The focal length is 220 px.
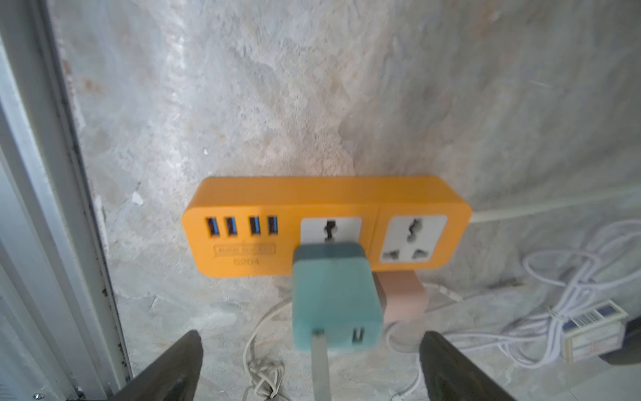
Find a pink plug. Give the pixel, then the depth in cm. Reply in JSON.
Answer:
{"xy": [404, 295], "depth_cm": 14.4}

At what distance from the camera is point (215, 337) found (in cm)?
22.6

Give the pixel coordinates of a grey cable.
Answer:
[319,364]

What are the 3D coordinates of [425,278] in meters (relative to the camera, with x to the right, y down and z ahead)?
(0.106, 0.057, 0.206)

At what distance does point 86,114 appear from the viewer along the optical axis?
0.115 metres

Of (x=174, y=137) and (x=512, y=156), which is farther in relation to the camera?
(x=512, y=156)

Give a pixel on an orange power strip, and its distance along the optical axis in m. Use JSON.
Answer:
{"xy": [326, 226], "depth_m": 0.126}

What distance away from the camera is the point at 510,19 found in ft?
0.357

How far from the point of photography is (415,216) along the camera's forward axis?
0.124 m

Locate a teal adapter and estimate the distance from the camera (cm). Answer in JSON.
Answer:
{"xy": [335, 295], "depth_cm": 10.3}

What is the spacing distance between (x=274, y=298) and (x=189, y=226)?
4.41 inches

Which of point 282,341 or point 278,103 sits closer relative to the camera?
point 278,103

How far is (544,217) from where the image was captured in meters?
0.178

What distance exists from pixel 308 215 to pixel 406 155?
7.4 cm

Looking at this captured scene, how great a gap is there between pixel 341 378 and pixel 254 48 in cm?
34.7

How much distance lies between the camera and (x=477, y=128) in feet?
0.444

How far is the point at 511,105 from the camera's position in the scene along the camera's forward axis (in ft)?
0.426

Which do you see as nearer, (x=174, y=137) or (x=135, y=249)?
(x=174, y=137)

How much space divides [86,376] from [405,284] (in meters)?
0.340

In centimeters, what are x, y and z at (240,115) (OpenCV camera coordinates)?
(-3.8, -4.9, 12.1)

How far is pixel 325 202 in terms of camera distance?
0.119m
